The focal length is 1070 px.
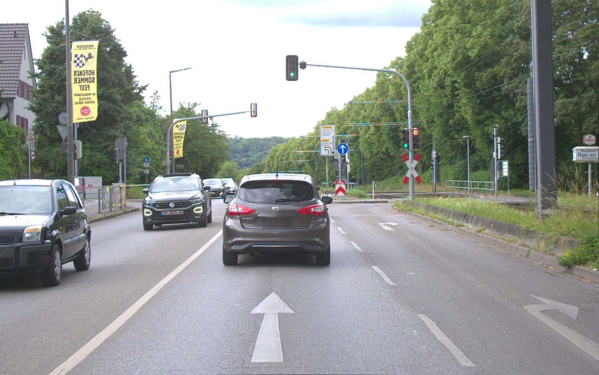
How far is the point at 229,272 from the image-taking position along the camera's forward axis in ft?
54.0

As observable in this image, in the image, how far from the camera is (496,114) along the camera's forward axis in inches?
2842

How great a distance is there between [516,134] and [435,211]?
36.2 m

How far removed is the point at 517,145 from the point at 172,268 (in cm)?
5640

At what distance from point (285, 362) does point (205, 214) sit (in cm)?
2197

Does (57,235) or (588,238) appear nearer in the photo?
(57,235)

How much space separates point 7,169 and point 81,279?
2610 centimetres

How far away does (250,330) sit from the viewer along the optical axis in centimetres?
1032

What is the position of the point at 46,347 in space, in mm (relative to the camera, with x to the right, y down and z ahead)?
(-2232, 1442, 9511)

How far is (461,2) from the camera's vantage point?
7330cm

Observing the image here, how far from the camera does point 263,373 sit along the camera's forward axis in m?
8.10

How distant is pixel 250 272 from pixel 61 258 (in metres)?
3.02

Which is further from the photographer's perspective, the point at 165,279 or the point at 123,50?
the point at 123,50

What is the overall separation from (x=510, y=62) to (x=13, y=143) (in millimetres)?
37033

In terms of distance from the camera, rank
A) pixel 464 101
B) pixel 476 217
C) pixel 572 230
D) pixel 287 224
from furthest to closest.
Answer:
pixel 464 101 > pixel 476 217 > pixel 572 230 > pixel 287 224

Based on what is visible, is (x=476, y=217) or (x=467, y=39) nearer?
(x=476, y=217)

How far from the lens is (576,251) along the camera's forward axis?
56.1 ft

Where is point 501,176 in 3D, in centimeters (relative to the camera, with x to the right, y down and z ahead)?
(1402, -52, 7331)

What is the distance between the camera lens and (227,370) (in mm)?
8238

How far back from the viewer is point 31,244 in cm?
1502

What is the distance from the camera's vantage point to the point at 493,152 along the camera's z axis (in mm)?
73501

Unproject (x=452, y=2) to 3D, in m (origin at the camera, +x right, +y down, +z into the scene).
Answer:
(10.82, -12.54, 74.73)

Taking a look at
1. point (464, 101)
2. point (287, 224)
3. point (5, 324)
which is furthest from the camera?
point (464, 101)
